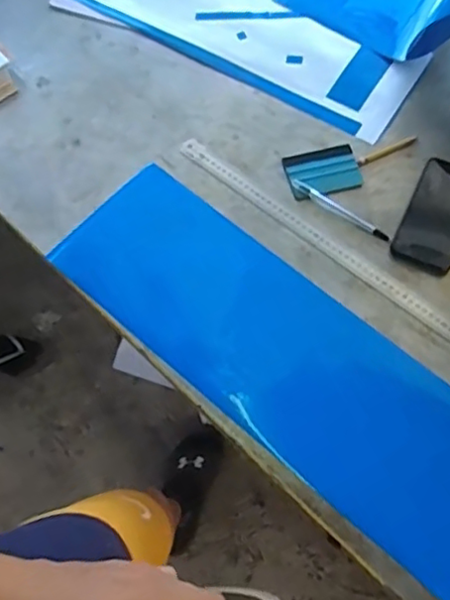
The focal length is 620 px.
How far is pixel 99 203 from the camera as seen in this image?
0.850 metres

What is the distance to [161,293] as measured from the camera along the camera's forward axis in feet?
2.722

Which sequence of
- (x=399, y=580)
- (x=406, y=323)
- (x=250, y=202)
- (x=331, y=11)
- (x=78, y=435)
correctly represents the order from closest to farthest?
(x=399, y=580) → (x=406, y=323) → (x=250, y=202) → (x=331, y=11) → (x=78, y=435)

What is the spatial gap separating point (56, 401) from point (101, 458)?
17.8cm

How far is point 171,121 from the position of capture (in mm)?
905

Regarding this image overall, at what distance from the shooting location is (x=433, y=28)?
33.95 inches

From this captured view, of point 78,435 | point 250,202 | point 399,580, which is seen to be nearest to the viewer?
point 399,580

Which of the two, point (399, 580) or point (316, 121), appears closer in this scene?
point (399, 580)

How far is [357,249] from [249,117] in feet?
0.852

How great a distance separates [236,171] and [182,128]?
4.25 inches

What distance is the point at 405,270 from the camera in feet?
2.572

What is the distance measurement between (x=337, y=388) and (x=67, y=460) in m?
0.841

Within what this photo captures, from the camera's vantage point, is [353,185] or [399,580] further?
[353,185]

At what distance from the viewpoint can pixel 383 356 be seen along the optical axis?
2.525 feet

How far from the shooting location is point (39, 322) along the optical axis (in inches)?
60.81

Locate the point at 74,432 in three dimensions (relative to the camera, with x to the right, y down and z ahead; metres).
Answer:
(-0.350, 0.310, 1.450)

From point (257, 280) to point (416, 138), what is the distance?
1.022ft

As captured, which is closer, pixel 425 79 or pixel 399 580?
pixel 399 580

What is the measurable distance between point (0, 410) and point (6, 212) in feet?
2.530

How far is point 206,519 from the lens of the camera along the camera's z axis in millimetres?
1350

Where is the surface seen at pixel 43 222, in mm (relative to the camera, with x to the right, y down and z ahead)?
(-240, -102, 836)

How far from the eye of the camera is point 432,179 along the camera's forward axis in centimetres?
175.6

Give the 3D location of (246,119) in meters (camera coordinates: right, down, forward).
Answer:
(0.031, -0.258, 0.900)
